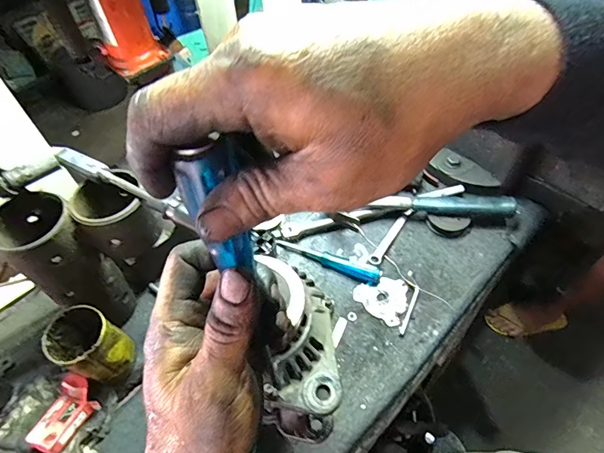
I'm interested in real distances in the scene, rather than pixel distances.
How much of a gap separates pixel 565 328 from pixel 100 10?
168.4 centimetres

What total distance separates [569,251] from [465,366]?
0.64 meters

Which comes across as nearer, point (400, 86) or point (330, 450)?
point (400, 86)

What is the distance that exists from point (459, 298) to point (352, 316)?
0.580 ft

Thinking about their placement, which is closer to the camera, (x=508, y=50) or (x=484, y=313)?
(x=508, y=50)

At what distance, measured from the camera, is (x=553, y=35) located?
0.460 feet

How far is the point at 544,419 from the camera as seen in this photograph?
1256 millimetres

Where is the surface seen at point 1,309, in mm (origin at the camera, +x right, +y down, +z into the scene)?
(-468, 130, 629)

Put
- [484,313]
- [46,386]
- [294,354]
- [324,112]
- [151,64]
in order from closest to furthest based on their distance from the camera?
[324,112] → [294,354] → [46,386] → [151,64] → [484,313]

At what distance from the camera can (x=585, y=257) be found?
4.933 feet

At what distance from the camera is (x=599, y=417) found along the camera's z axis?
1.26m

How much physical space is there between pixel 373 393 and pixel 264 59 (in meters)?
0.53

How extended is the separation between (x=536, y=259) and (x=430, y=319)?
1163mm

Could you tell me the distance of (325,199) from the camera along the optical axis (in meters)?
0.15

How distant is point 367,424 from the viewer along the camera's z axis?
544 millimetres

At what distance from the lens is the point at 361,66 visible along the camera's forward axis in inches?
5.12

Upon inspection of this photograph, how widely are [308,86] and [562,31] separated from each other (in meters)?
0.10

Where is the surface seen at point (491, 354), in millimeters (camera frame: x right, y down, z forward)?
(665, 448, 1376)

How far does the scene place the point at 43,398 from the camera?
0.57 m

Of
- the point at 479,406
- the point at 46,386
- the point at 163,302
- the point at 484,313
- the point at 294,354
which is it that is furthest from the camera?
the point at 484,313

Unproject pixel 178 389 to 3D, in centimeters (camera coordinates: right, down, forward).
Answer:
(-6.0, 8.0, 19.6)

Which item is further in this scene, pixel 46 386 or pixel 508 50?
pixel 46 386

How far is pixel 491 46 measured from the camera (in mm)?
136
